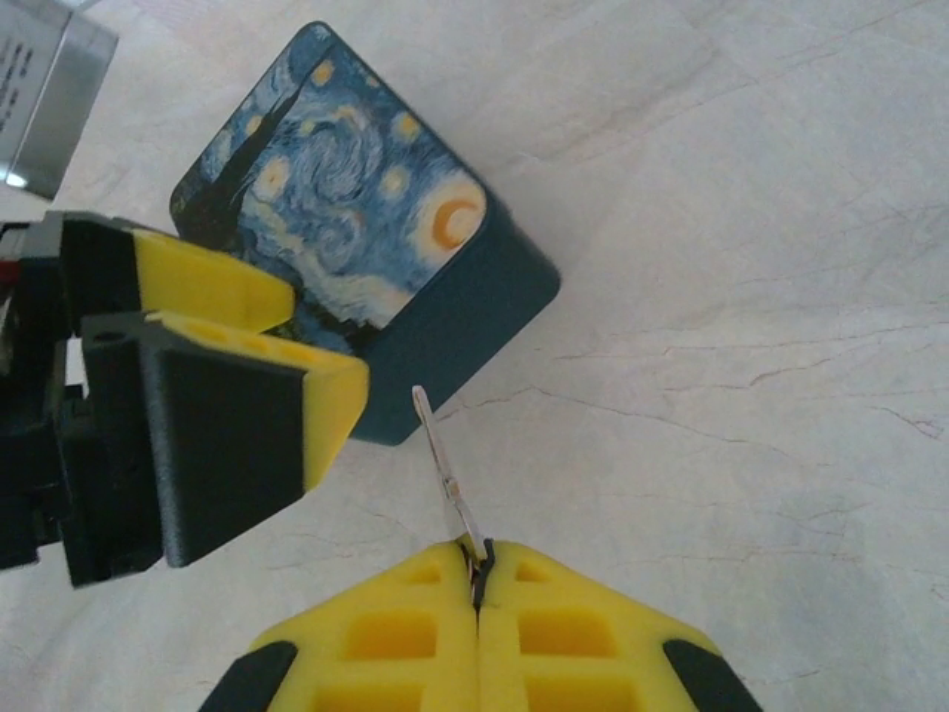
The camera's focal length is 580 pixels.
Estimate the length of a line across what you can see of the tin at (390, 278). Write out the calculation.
Real span ≈ 18.0 cm
Edges: (234, 113), (478, 370)
Span in the image = √((478 - 234)² + (370 - 113)²) = 354 px
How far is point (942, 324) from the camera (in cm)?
19.6
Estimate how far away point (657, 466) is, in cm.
23.1
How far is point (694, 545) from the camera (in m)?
0.217
